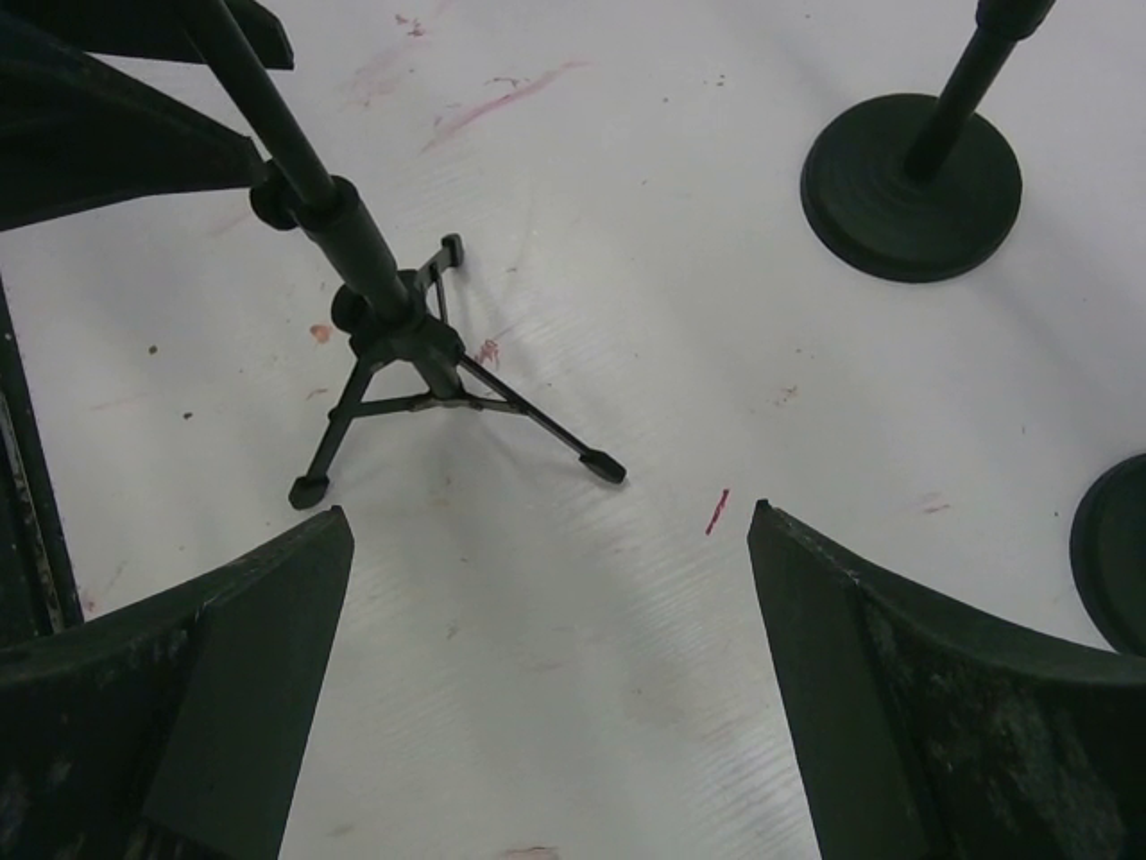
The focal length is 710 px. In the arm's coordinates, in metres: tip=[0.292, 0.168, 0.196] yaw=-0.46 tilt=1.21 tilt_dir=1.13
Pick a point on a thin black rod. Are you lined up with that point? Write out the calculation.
Thin black rod: pixel (980, 63)
Going straight down, the gripper lands at: (588, 610)
Error right in the picture ≈ 0.170 m
Error up in the picture ≈ 0.207 m
Picture right, in the arm's axes = (cos(yaw), sin(yaw)) = (cos(-0.46), sin(-0.46)) = (0.896, -0.444)
Picture up, in the arm's axes = (-sin(yaw), cos(yaw)) = (0.444, 0.896)
Move = error right * picture right + error up * picture up = 0.170 * (0.896, -0.444) + 0.207 * (0.444, 0.896) = (0.244, 0.110) m
Target = tip + move = (0.292, 0.168) + (0.244, 0.110) = (0.536, 0.278) m
Distance to move = sqrt(0.244^2 + 0.110^2) = 0.268 m
Lined up (within 0.02 m)? 0.268 >= 0.02, so no
